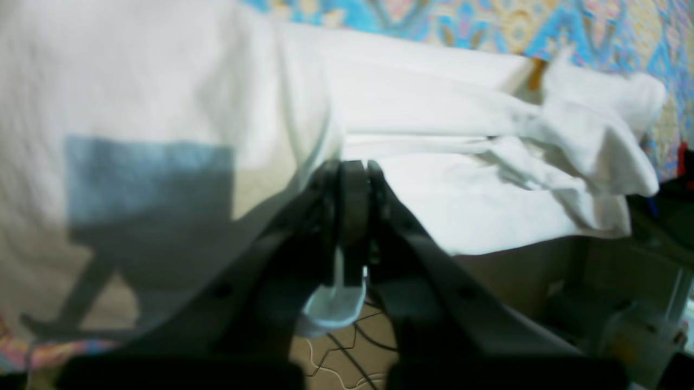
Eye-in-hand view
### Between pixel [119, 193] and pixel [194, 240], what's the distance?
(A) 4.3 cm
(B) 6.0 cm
(A) 4.3 cm

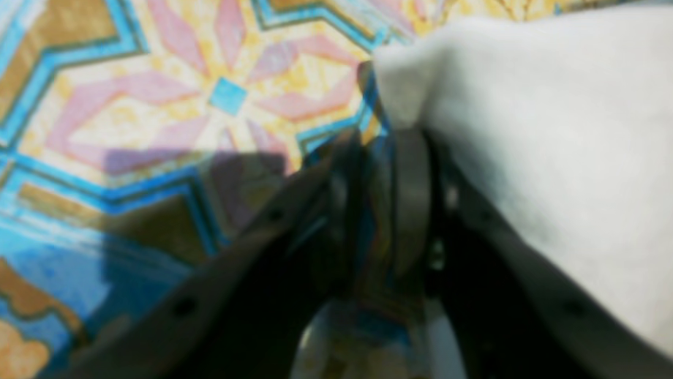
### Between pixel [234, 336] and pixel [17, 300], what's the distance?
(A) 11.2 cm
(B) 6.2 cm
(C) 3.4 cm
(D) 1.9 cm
(B) 6.2 cm

